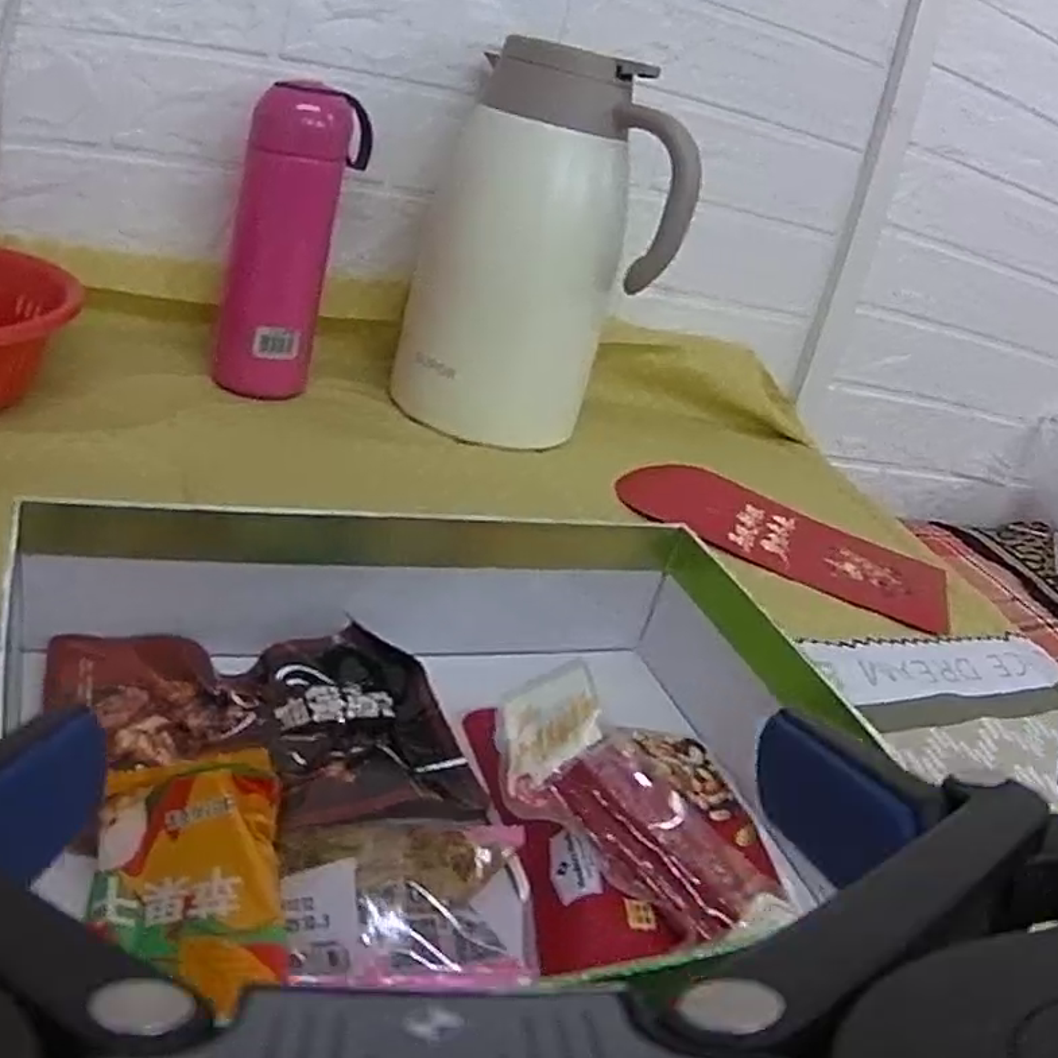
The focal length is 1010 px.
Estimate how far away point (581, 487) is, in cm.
62.3
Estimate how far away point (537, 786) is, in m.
0.310
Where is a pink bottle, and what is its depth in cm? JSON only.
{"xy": [301, 117], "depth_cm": 56.9}
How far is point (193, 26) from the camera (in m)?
0.587
